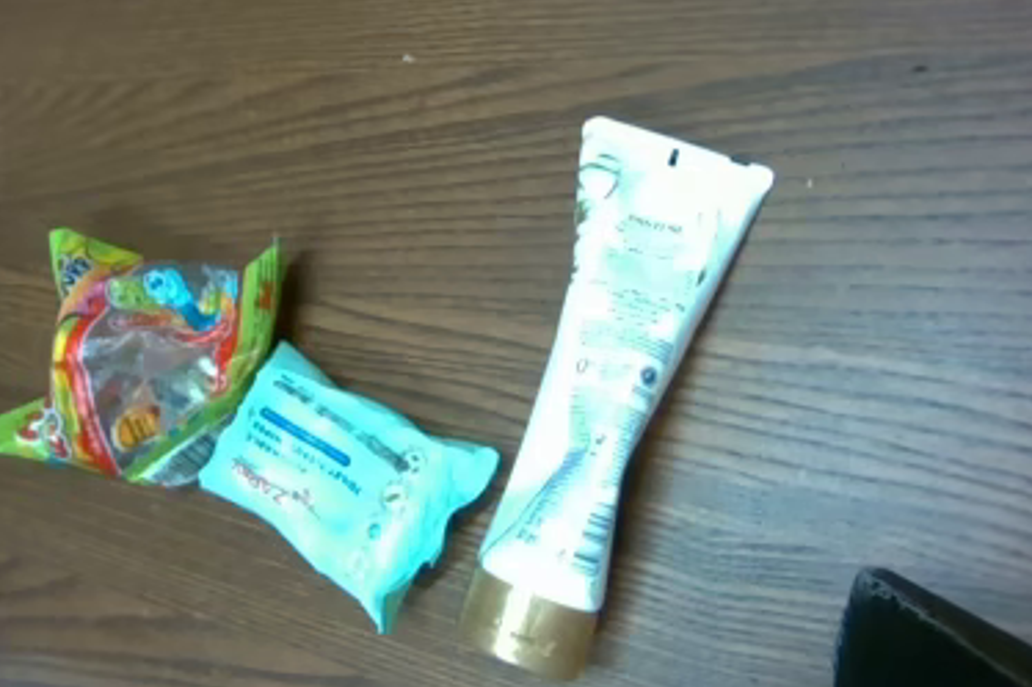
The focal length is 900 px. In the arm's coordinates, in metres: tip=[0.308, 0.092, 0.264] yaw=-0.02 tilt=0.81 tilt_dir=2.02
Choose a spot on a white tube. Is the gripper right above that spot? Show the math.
White tube: at (669, 197)
Going straight down, the gripper lands at: (717, 562)
Error right in the image ≈ -0.003 m
Error up in the image ≈ 0.135 m
Image right, in the arm's axes = (cos(yaw), sin(yaw)) = (cos(-0.02), sin(-0.02)) = (1.000, -0.020)
Image up, in the arm's axes = (-sin(yaw), cos(yaw)) = (0.020, 1.000)
Move = error right * image right + error up * image up = -0.003 * (1.000, -0.020) + 0.135 * (0.020, 1.000) = (0.000, 0.135) m
Target = tip + move = (0.308, 0.092) + (0.000, 0.135) = (0.308, 0.227) m
Length of the move = sqrt(0.000^2 + 0.135^2) = 0.135 m
Lined up (within 0.02 m)? 0.135 >= 0.02, so no
